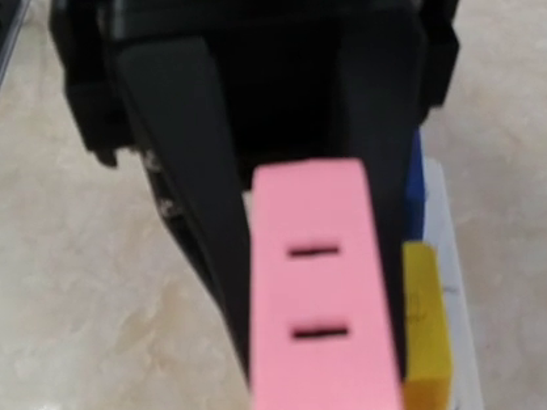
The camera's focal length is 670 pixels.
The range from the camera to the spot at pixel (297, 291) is 3.5 in.
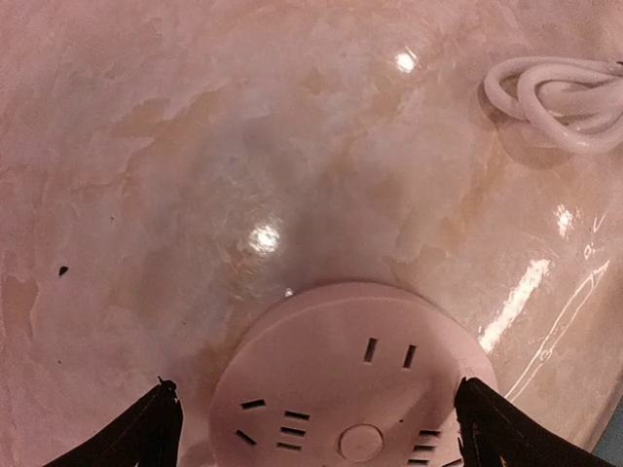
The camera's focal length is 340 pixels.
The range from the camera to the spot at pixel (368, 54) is 5.0 in.
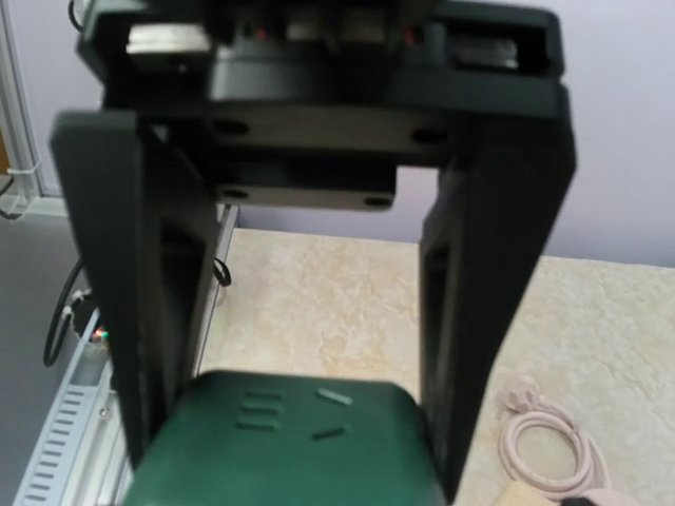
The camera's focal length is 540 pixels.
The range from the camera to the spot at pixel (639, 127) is 25.1 in.
